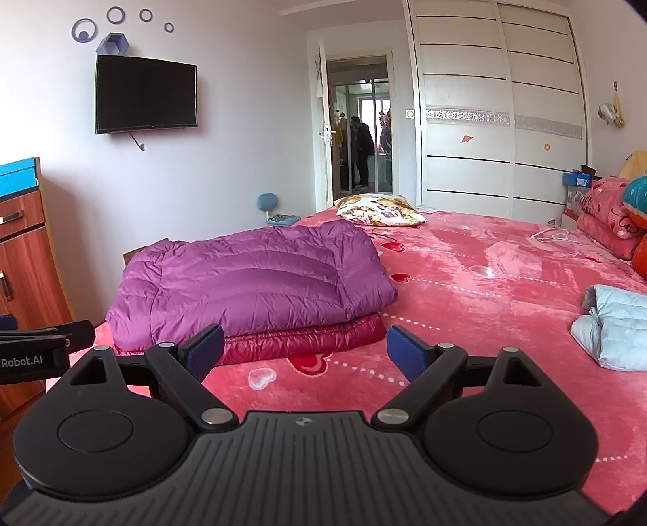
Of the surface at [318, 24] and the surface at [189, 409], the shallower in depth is the surface at [189, 409].
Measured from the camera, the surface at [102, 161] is 4.3 feet away.
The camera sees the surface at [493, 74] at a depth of 5.8 feet.
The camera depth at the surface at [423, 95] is 7.2 feet.
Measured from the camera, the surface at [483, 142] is 6.7 feet away.
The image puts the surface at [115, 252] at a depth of 4.9 feet.
